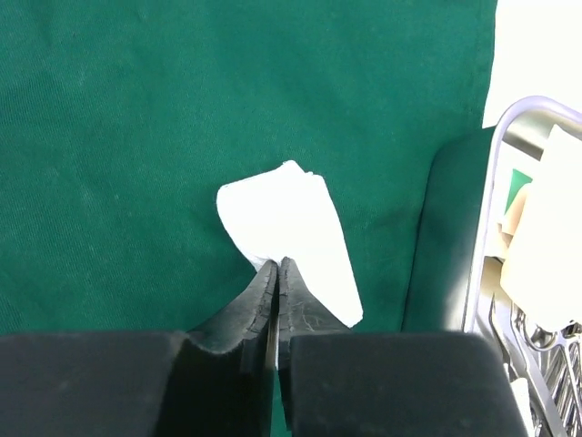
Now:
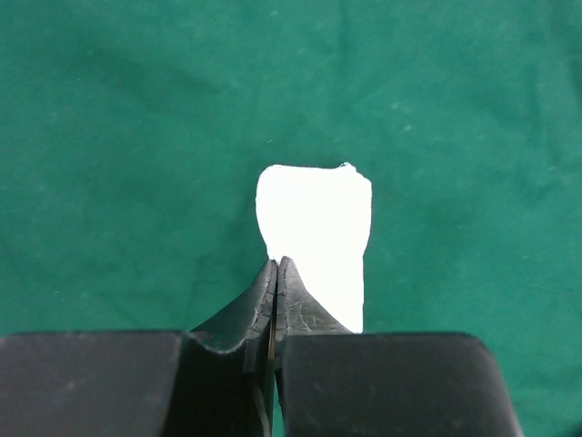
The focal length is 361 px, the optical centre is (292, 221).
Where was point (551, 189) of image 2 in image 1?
out of view
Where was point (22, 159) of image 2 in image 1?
out of view
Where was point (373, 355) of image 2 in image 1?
on the gripper
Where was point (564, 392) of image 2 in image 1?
out of view
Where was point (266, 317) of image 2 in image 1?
on the gripper
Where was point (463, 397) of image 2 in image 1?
on the gripper
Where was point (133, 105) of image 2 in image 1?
out of view
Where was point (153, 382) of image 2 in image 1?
on the gripper
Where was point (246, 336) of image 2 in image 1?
on the gripper
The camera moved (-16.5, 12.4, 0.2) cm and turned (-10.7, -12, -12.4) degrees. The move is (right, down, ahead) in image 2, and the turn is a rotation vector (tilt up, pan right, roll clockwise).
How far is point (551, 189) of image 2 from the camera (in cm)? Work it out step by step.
Match in image 1: out of view, so can't triangulate
Depth by eye ≈ 17.6 cm
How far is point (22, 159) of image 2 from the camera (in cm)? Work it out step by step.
Match in image 1: out of view, so can't triangulate
Depth by eye ≈ 15.2 cm
